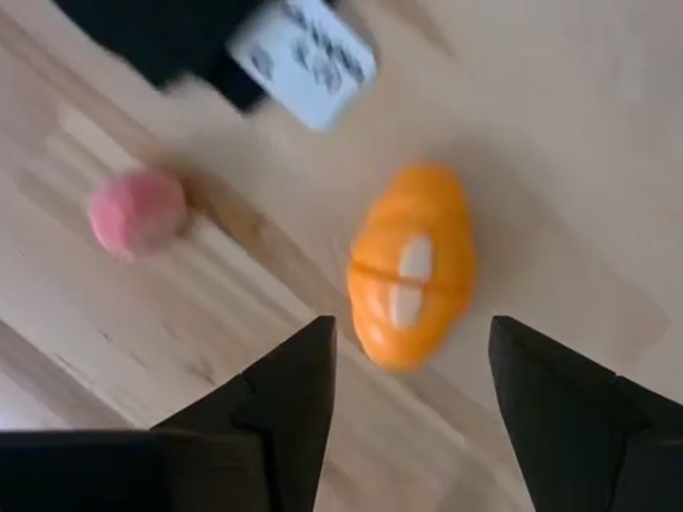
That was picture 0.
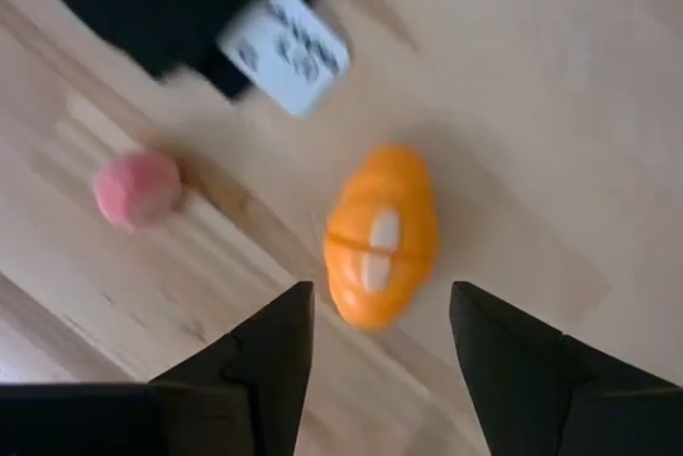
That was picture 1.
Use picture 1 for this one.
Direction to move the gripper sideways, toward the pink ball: left.
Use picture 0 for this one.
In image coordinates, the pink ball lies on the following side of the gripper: left.
